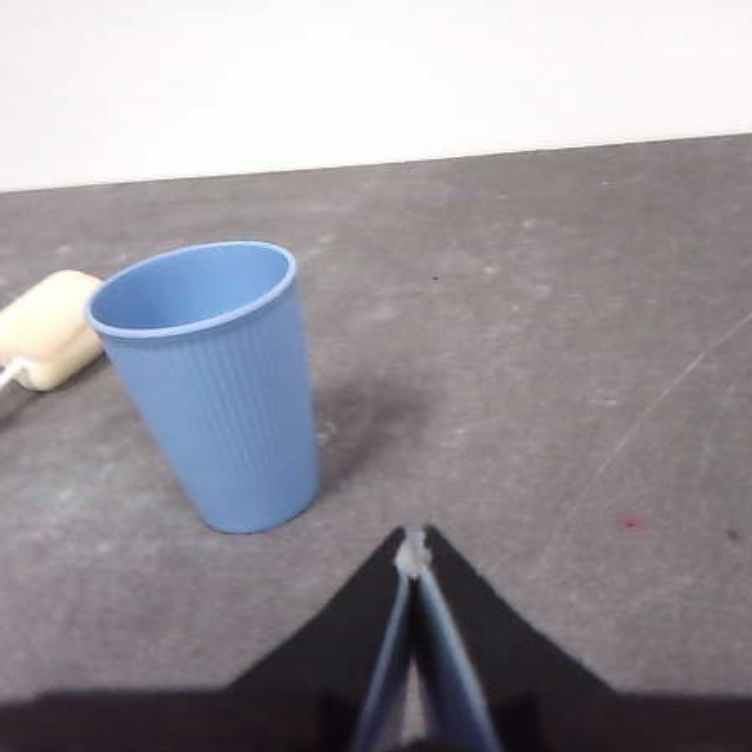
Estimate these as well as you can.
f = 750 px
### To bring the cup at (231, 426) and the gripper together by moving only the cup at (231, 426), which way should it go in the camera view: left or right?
Right.

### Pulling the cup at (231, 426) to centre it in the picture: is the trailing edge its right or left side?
Left.

